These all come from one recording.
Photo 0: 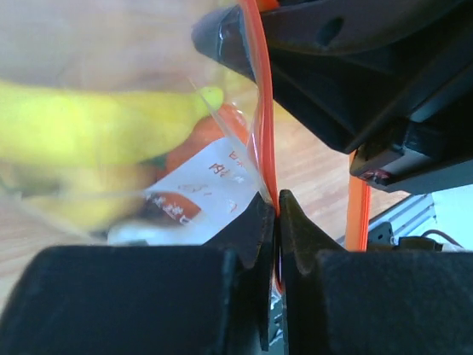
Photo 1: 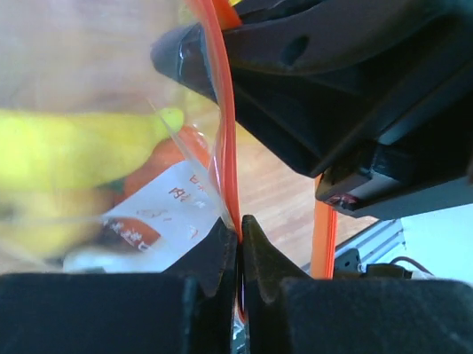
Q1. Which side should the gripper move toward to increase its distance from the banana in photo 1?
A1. Right.

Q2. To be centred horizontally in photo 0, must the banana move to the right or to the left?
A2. Right.

